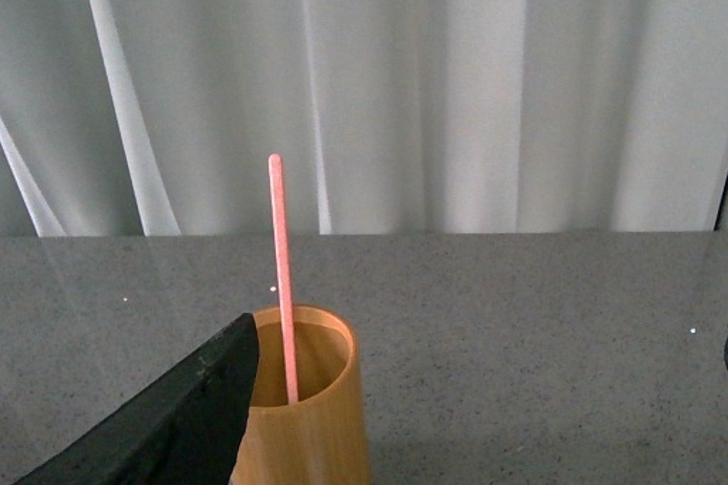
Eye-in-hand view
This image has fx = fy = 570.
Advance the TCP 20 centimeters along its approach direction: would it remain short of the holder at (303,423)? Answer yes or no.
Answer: no
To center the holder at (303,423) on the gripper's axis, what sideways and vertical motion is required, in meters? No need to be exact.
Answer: left 0.07 meters and down 0.16 meters
